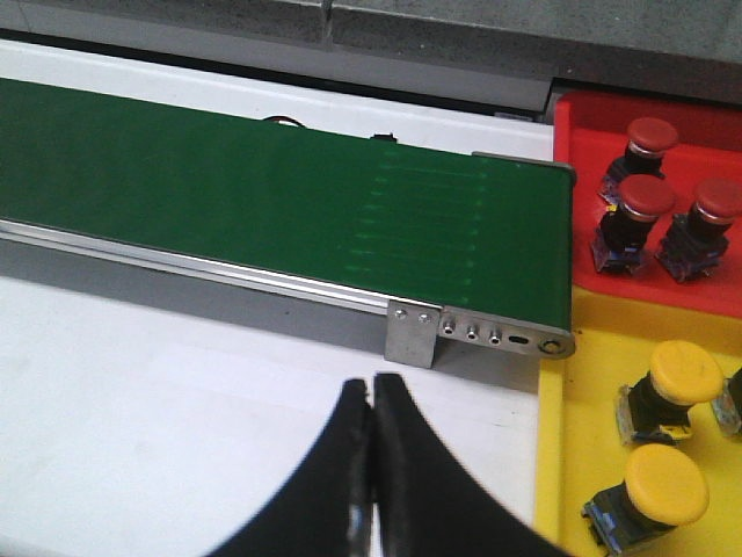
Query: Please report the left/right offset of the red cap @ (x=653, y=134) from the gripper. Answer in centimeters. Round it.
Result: Approximately 22 centimeters right.
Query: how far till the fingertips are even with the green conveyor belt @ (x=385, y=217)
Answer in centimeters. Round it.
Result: Looks like 28 centimeters.
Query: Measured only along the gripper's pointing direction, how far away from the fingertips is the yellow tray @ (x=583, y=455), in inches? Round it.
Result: About 8 inches.
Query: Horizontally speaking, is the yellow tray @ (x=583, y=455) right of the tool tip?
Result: yes
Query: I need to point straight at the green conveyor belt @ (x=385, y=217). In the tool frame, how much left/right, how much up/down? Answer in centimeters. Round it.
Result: Shift 1 centimeter right and 4 centimeters down.
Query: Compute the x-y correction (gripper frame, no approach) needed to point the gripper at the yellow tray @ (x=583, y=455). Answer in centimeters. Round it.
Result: The gripper should go 13 centimeters right and 17 centimeters down.
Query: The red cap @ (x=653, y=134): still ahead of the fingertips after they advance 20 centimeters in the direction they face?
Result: yes
